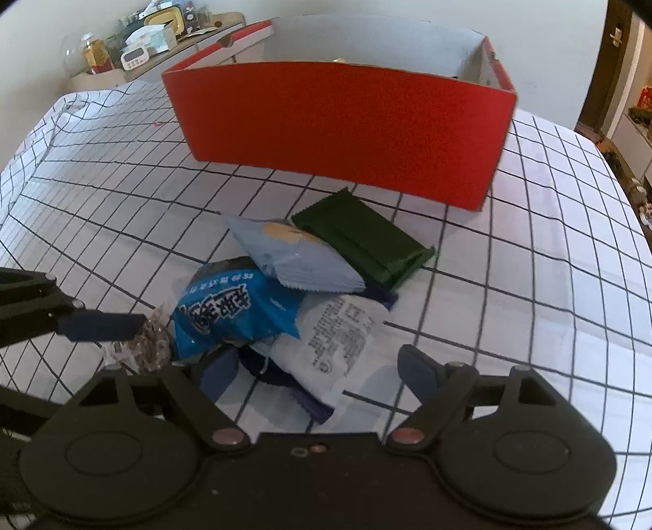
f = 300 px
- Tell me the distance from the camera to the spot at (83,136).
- 421 millimeters
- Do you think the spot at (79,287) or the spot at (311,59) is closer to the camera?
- The spot at (79,287)
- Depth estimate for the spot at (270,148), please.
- 245 millimeters
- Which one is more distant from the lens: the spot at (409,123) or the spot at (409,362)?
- The spot at (409,123)
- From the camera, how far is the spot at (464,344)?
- 164 millimeters
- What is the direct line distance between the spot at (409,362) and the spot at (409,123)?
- 147 millimeters
